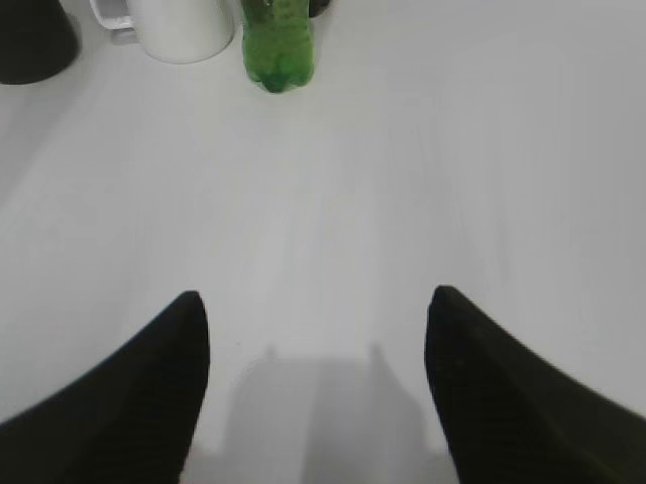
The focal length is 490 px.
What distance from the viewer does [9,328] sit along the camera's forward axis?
27.8 centimetres

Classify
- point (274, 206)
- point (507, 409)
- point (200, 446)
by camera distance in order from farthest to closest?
point (274, 206) → point (200, 446) → point (507, 409)

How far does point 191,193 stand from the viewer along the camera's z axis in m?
0.331

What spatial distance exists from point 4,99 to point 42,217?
145mm

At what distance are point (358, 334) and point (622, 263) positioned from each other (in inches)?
6.22

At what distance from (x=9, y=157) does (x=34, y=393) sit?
0.188 metres

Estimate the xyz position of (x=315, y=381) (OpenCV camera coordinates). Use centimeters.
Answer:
(-0.5, 8.0, 25.1)

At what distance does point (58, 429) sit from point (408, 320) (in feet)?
0.714

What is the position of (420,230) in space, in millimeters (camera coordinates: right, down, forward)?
(59, 4, 306)

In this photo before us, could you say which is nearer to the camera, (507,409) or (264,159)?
(507,409)

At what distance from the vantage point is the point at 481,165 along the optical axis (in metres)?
0.338

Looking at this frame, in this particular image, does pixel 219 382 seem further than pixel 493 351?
Yes

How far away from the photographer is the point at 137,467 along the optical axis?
0.080 meters

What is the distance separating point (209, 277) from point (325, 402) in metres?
0.100

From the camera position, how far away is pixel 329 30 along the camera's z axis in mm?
453

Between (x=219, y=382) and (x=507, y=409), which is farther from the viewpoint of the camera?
(x=219, y=382)

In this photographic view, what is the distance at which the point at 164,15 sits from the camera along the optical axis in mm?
401

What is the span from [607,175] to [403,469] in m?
0.231

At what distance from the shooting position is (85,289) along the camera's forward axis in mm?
290

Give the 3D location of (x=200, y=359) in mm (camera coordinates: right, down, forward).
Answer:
(-28, 30, 111)

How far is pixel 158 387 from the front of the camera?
8.8 cm

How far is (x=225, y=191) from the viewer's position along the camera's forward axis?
0.332 m

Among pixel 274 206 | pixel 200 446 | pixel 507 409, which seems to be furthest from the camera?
pixel 274 206
